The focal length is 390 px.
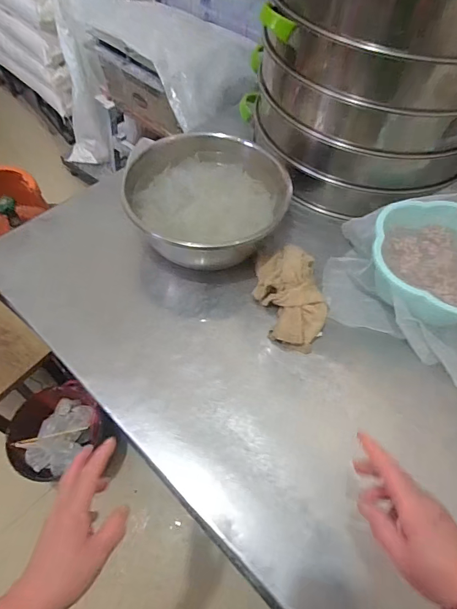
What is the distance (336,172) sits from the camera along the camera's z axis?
35.65 inches

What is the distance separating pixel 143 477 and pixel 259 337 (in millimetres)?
804

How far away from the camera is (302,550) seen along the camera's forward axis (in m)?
0.550

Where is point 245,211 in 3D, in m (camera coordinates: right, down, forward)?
(0.037, -0.198, 0.824)

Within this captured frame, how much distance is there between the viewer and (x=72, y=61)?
1.603 m

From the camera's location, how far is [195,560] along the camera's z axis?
110.7cm

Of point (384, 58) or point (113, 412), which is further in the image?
point (384, 58)

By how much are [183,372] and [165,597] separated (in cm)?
83.7

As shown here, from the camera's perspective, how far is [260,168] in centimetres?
89.1

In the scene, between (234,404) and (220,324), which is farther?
(220,324)

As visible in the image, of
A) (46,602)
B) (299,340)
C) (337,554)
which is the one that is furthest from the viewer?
(299,340)

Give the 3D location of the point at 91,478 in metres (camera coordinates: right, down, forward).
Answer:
(-0.137, 0.173, 0.388)

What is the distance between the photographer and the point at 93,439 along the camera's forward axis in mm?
1065

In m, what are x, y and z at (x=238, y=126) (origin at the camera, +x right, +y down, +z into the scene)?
(0.030, -0.549, 1.201)

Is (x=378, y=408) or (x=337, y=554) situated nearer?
(x=337, y=554)

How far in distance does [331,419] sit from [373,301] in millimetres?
269

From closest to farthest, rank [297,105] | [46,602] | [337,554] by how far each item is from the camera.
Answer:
[46,602] → [337,554] → [297,105]

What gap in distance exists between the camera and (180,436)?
62.1 cm

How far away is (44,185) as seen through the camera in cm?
192.5

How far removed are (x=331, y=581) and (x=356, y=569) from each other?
0.129ft

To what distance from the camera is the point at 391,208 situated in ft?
2.565

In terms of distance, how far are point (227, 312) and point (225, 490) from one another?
0.313 m

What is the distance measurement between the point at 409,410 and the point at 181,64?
1089mm
